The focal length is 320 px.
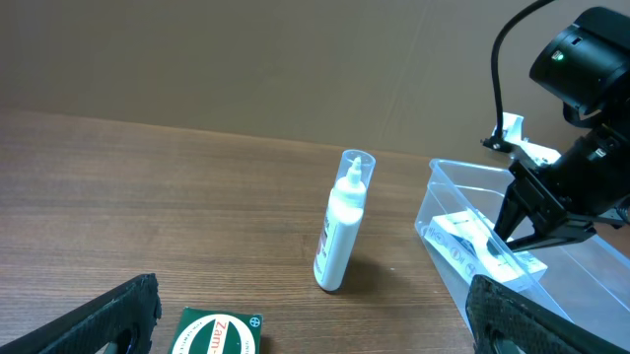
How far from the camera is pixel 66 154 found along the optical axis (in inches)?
16.88

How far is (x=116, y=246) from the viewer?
1.024 feet

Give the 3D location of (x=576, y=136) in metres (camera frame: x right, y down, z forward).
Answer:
(0.585, -0.090, 0.707)

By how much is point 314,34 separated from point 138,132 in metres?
0.33

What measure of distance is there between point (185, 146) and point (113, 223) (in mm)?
199

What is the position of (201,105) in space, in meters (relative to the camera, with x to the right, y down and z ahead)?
(-0.196, -0.125, 0.553)

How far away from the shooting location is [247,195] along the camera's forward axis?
0.43 metres

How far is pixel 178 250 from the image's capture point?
12.72 inches

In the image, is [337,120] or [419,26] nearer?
[419,26]

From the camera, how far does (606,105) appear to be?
0.813 feet

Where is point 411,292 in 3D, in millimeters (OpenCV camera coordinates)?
(102, 121, 335)

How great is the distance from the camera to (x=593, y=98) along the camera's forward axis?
0.24m

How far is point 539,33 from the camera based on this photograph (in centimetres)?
56.9

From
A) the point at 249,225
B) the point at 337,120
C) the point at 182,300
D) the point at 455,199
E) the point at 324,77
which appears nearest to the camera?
the point at 182,300

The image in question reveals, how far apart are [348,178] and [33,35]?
521 mm

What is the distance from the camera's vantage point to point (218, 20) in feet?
1.60

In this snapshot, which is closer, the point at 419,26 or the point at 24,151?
the point at 24,151

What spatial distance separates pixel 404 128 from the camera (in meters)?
0.64

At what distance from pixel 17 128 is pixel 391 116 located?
603 millimetres

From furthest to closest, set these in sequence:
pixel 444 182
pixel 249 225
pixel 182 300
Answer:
1. pixel 249 225
2. pixel 444 182
3. pixel 182 300

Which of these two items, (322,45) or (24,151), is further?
(322,45)

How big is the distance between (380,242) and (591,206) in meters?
0.21

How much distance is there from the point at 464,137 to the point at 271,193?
45.1cm
